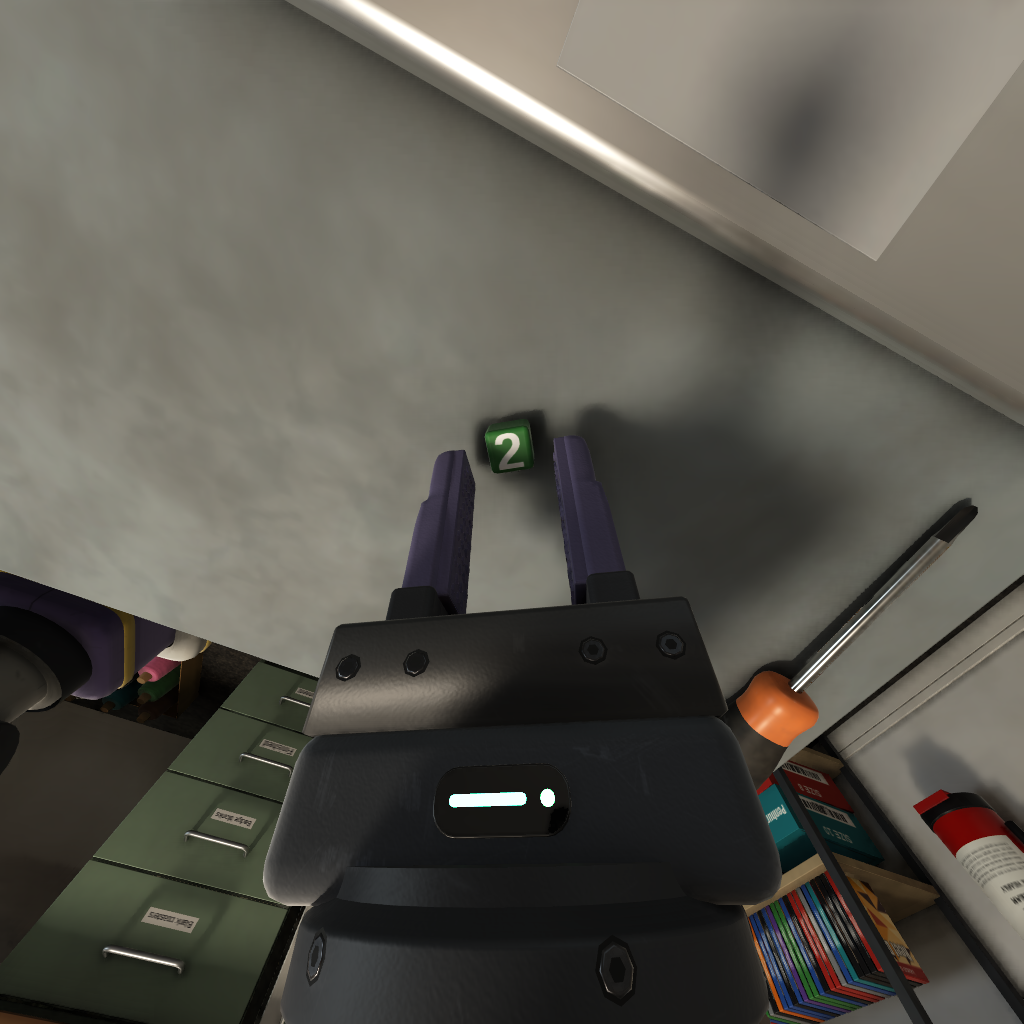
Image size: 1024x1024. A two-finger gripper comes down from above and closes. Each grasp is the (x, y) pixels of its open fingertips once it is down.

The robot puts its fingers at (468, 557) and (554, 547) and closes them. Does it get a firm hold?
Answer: No

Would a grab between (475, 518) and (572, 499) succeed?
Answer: No

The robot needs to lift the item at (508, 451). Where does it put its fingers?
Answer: [[463, 450], [561, 431]]

